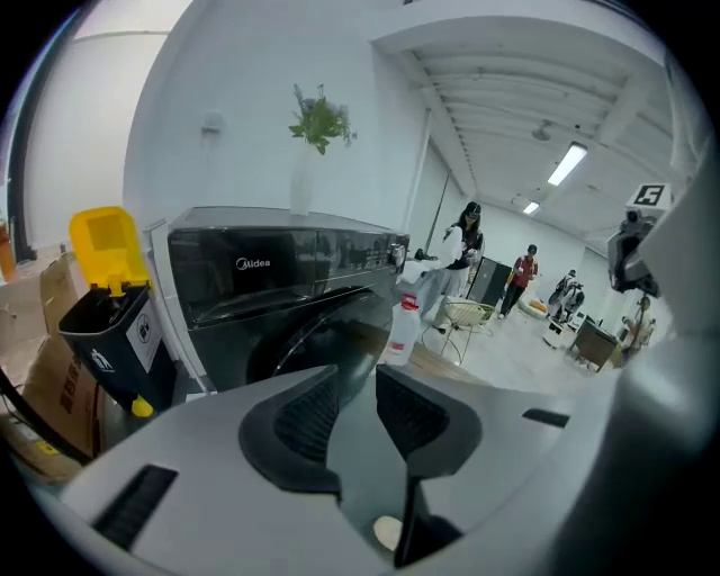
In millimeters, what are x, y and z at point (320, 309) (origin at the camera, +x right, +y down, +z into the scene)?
(-77, 48, 322)

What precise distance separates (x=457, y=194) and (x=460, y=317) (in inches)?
152.27

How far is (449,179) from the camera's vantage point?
9.965ft

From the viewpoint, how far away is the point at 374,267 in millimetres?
404

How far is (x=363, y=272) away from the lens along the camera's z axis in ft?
1.253

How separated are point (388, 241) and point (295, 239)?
252mm

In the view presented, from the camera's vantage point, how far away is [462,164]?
9.129 ft

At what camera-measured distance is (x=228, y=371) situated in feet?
0.735

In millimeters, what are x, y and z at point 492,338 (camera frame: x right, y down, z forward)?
(1981, 791, 2102)

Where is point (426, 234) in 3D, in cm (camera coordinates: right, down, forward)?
(134.7, -102.1, 319.5)

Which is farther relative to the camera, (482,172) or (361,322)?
(482,172)

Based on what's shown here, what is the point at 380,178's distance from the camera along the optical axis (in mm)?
1346

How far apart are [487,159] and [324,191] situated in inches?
135.44

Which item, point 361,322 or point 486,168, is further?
point 486,168

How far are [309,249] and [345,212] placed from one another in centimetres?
107.2

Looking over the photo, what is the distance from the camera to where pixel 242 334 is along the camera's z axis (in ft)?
0.723

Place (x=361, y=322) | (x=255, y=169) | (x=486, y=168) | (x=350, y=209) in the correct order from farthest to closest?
1. (x=486, y=168)
2. (x=350, y=209)
3. (x=255, y=169)
4. (x=361, y=322)

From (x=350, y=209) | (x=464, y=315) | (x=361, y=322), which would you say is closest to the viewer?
(x=361, y=322)

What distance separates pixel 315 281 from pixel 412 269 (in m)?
1.412

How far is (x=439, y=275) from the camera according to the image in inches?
72.93

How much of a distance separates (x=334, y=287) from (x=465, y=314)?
1570mm

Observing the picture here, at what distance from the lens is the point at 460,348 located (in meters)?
1.787

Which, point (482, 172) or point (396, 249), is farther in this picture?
point (482, 172)
